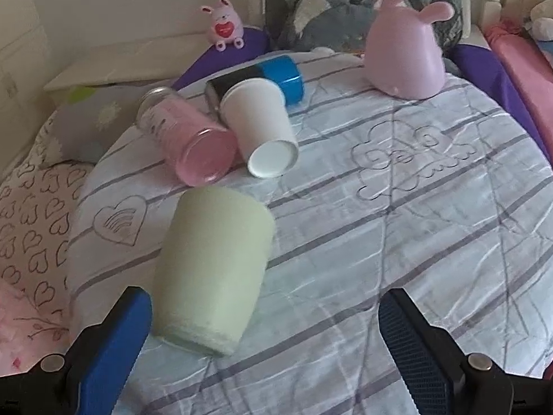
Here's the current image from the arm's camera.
Prompt: If the pink bunny toy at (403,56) were moved halfway toward the pale green cup at (215,254), would it then be right of the pale green cup at (215,254) in the camera's view?
(A) no
(B) yes
Response: (B)

Prompt: Which way should I push the pink bunny toy to get it farther from the pale green cup at (215,254): right or left, from the camera's view?
(A) left
(B) right
Response: (B)

Prompt: Sorting objects by depth in ascending order, with depth measured from the camera, which comes first, the pink jar or the pale green cup at (215,254)?
(A) the pale green cup
(B) the pink jar
Response: (A)

Prompt: With columns numbered from the right edge, is the column shift that would bring the striped cloth at (437,198) to the centre negative or positive?
(A) negative
(B) positive
Response: (B)

